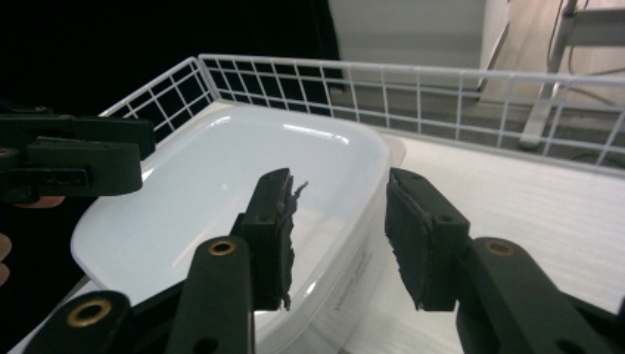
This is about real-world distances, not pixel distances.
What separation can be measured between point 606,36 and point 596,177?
1.572m

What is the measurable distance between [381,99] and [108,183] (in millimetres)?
1787

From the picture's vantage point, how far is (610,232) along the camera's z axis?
0.157 m

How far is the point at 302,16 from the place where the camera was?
4.789ft

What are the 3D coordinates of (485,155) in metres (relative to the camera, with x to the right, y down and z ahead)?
(0.111, -0.013, 0.205)

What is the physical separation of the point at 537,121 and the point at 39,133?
1.602 metres

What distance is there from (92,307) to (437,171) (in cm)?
19.6

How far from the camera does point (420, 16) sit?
1.586 metres

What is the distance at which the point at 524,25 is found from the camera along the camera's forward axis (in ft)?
6.575

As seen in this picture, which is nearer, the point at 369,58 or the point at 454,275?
the point at 454,275

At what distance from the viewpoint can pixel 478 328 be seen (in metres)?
0.063

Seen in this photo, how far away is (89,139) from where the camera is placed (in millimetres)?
175

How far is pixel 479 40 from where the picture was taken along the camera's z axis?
4.960 ft

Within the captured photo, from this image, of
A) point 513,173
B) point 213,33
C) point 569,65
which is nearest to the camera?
point 513,173

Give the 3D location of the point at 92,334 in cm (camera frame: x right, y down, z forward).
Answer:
(-3.4, 2.4, 4.9)

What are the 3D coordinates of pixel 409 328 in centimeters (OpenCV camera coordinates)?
(4.4, 6.8, 14.4)

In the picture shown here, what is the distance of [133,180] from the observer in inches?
5.89

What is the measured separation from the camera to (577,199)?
0.172m

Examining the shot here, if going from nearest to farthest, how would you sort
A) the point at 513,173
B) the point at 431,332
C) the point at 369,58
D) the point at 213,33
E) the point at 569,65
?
the point at 431,332 → the point at 513,173 → the point at 213,33 → the point at 569,65 → the point at 369,58

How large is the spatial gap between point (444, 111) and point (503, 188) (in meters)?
1.589

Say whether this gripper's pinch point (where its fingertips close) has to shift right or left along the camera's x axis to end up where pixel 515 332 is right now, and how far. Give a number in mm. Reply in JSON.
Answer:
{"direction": "right", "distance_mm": 22}

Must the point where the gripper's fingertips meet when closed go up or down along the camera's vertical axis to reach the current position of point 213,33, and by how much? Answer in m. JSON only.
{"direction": "up", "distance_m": 0.526}

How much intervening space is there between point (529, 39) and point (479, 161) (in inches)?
86.67

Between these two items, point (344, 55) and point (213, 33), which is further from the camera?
point (344, 55)

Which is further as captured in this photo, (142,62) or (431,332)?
(142,62)

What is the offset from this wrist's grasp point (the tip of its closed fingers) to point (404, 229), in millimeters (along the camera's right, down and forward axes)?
(14, 7, -32)

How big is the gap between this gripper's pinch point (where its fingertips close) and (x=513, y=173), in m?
0.137
